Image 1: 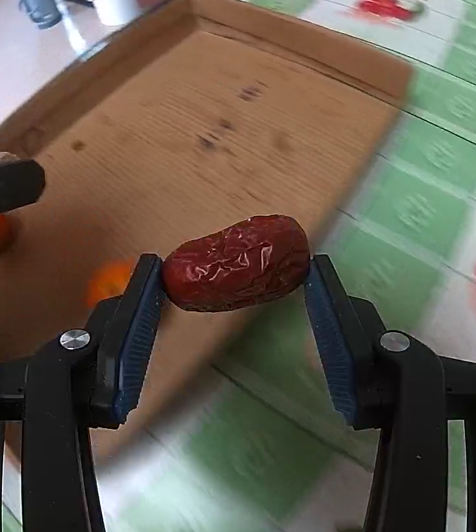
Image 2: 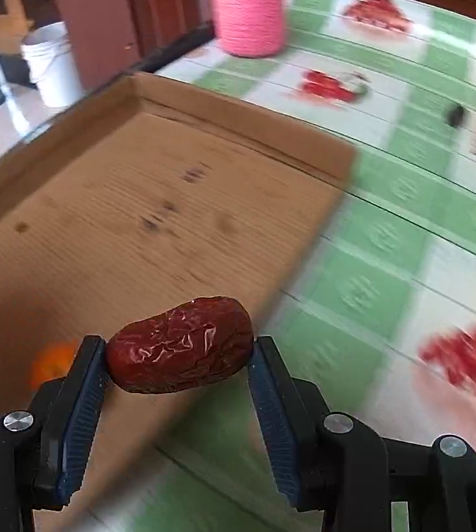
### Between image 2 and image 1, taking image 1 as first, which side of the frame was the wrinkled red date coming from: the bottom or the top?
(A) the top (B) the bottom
(A) the top

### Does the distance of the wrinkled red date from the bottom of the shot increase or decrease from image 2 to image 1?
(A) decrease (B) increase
(B) increase

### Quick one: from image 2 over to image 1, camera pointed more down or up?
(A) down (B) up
(A) down

